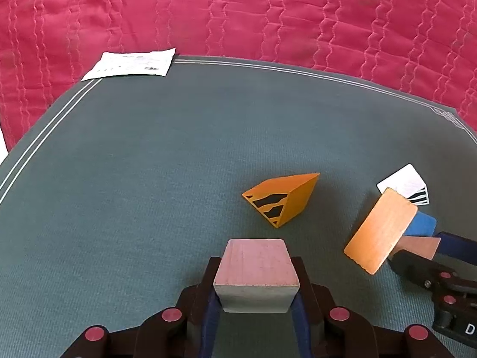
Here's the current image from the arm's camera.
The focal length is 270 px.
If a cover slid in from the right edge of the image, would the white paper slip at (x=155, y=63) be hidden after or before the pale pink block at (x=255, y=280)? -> After.
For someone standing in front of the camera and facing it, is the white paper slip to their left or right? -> Right.
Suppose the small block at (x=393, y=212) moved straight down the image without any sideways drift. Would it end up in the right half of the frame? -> Yes.
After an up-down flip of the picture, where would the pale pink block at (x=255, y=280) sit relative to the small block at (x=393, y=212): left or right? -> Left.
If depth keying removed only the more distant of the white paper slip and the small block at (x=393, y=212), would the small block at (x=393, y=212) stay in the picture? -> Yes.
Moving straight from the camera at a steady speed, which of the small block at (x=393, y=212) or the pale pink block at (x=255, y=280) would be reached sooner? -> The pale pink block.
